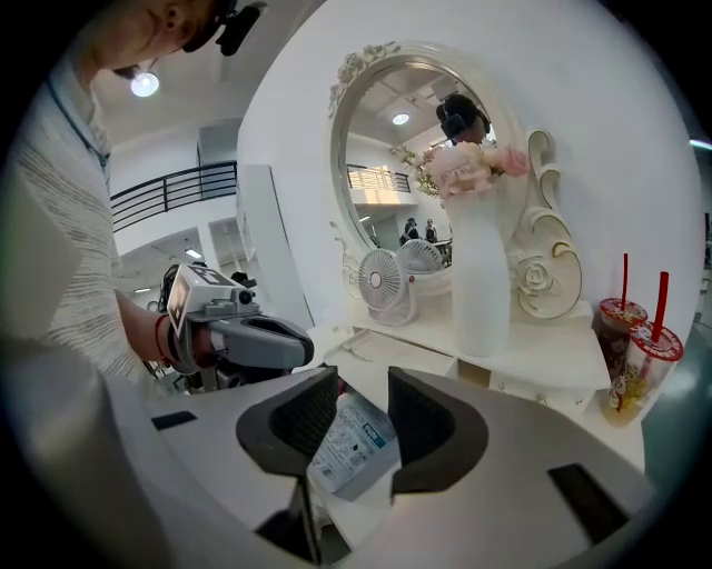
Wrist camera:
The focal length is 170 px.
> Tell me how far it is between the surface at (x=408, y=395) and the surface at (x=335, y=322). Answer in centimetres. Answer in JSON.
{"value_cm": 50}
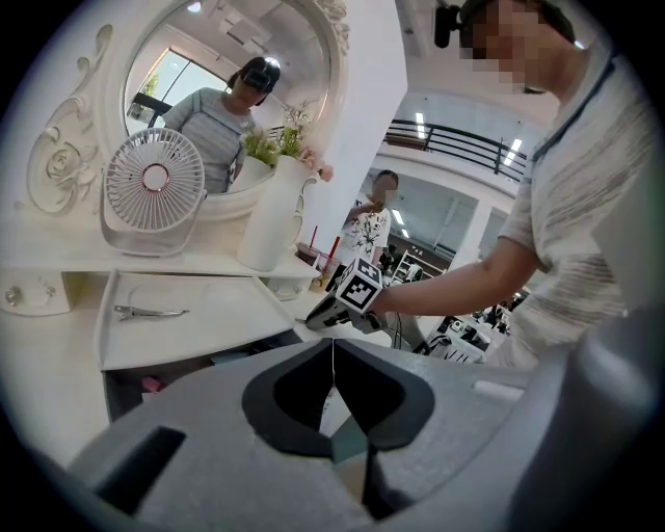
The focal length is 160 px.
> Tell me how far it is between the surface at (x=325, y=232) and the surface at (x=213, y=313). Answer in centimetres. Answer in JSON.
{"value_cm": 54}
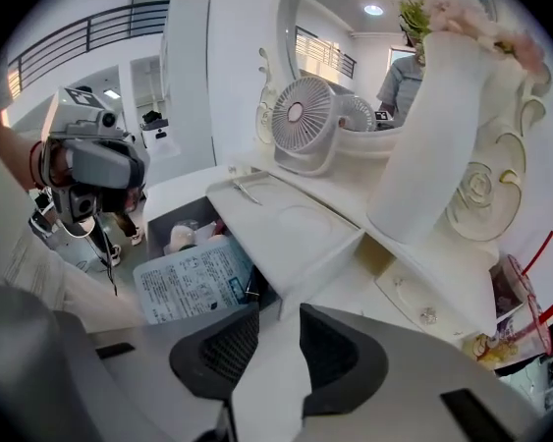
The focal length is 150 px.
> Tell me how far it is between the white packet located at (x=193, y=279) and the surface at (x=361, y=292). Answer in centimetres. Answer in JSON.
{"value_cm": 24}
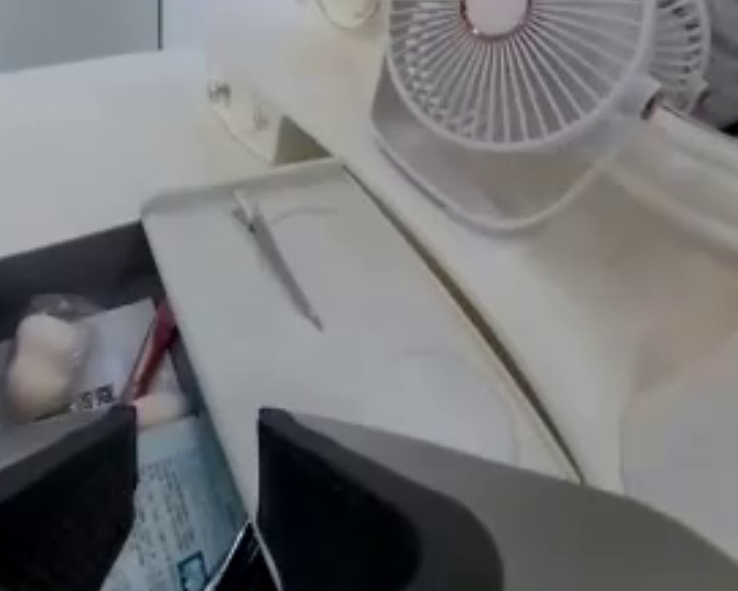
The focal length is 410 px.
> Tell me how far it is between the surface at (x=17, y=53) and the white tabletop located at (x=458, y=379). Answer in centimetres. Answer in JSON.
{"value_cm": 117}
